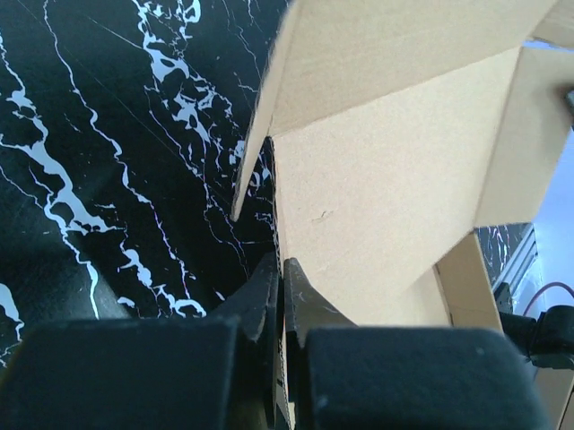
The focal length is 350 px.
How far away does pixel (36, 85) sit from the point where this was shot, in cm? Maybe 19.6 cm.
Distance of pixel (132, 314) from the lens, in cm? The camera is 22.8 cm from pixel (132, 314).
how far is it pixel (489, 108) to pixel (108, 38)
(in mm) ~274 mm
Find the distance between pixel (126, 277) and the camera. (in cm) Close to 22.6 cm.
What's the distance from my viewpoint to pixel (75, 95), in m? I'd estimate 0.208 m.
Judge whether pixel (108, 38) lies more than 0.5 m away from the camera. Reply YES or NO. NO
